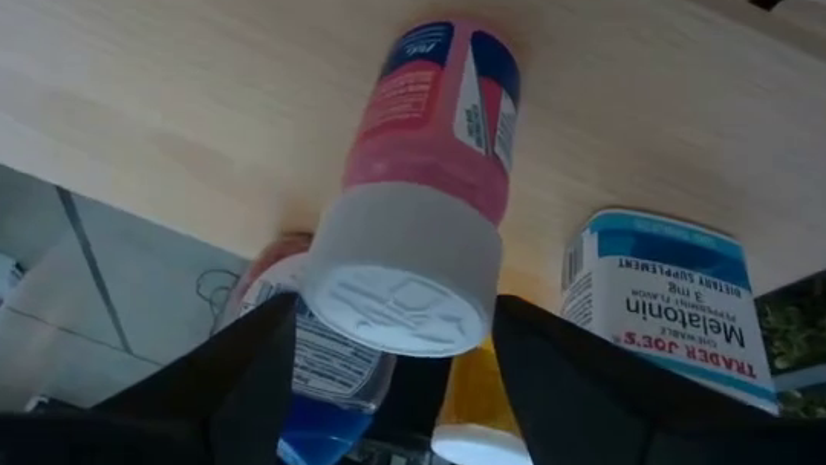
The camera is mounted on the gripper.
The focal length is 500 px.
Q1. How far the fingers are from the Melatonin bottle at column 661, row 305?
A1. 0.078 m

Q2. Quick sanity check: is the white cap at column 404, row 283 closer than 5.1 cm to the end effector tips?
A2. yes

